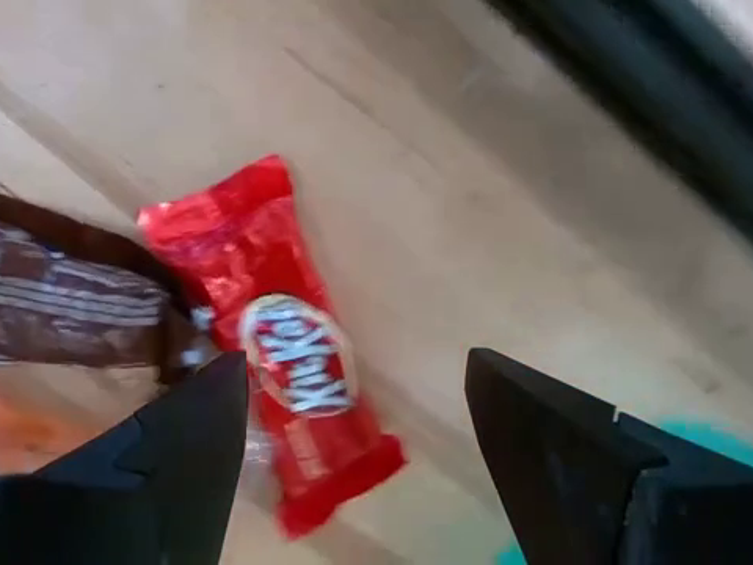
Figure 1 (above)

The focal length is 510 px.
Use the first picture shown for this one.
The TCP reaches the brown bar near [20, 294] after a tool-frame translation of 0.077 metres to the left, 0.014 metres up and 0.009 metres forward.
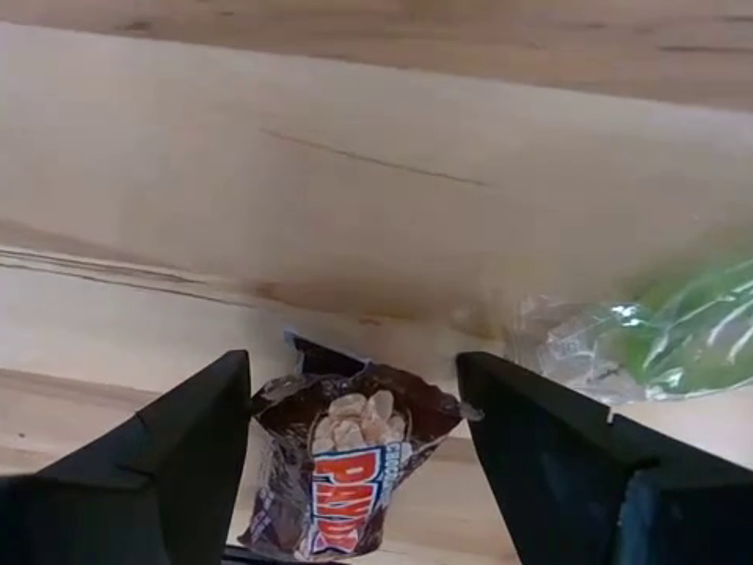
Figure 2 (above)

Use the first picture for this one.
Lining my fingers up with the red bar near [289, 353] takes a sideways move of 0.018 metres to the left.
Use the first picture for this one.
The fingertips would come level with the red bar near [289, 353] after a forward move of 0.014 metres.
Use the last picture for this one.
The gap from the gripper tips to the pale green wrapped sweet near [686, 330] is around 0.061 metres.
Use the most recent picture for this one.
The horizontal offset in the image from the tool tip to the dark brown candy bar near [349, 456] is 0.005 metres to the left.
